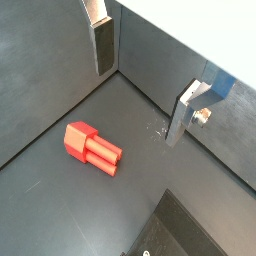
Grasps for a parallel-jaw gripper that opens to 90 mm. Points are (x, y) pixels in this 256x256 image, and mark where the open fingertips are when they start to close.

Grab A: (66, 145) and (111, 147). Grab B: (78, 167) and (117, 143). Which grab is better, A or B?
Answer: B

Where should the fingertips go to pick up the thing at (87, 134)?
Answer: [[67, 163], [108, 131]]

